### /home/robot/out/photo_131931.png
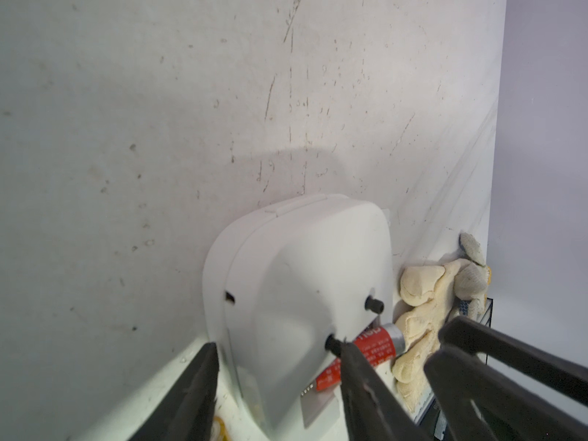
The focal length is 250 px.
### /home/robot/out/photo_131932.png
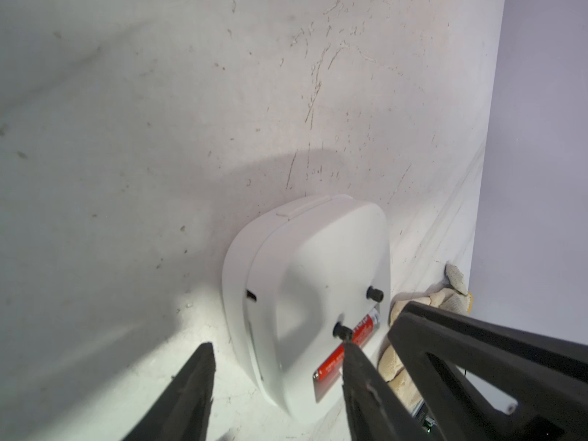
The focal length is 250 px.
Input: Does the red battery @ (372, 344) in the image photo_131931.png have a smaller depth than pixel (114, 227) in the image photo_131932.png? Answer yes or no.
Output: No.
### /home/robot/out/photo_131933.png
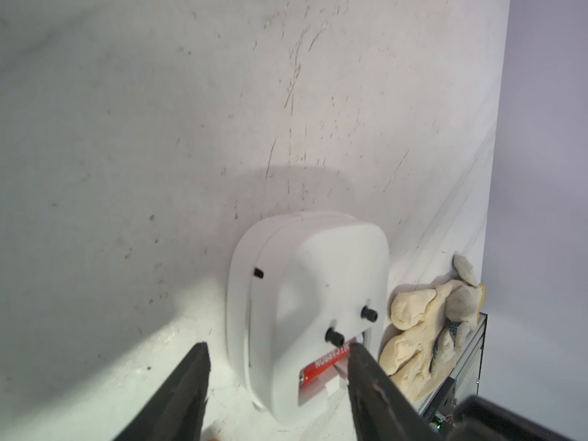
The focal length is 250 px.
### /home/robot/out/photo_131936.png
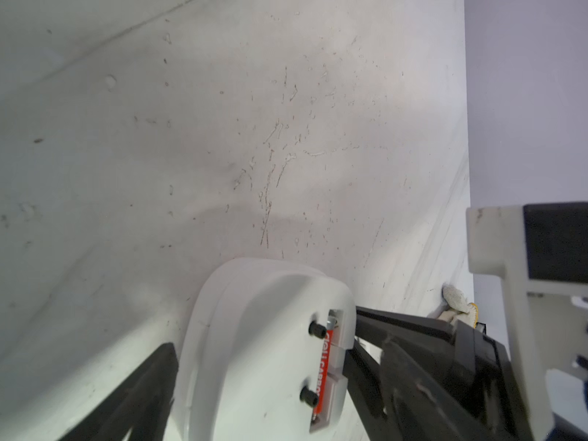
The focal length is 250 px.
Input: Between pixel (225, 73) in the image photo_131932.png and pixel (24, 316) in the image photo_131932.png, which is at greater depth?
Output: Pixel (225, 73) in the image photo_131932.png.
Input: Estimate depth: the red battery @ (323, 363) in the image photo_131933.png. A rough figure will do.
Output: 12 centimetres.
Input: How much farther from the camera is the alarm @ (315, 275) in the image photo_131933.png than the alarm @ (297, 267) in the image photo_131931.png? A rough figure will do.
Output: 2 centimetres.
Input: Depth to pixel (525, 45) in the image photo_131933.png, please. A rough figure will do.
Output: 45 centimetres.
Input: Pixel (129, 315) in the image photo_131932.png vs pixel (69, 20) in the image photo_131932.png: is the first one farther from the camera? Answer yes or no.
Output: Yes.
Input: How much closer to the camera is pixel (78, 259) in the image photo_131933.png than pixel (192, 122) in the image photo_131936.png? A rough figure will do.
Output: 4 centimetres.
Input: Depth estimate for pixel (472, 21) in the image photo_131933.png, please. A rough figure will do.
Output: 31 centimetres.
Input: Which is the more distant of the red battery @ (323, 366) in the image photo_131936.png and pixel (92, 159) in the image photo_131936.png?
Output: The red battery @ (323, 366) in the image photo_131936.png.
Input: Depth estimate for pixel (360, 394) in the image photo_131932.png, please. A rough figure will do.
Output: 8 centimetres.
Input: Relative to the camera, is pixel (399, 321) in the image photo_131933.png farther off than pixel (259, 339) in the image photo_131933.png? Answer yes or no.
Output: Yes.
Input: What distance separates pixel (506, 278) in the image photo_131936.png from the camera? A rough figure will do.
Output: 12 centimetres.
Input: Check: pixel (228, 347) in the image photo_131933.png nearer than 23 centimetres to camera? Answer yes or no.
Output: Yes.
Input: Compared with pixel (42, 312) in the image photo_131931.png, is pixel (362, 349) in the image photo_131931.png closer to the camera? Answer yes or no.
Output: No.
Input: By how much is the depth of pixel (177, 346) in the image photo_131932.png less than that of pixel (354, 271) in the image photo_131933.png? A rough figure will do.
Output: 2 centimetres.
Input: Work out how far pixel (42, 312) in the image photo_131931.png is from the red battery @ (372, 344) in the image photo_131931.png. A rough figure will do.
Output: 12 centimetres.
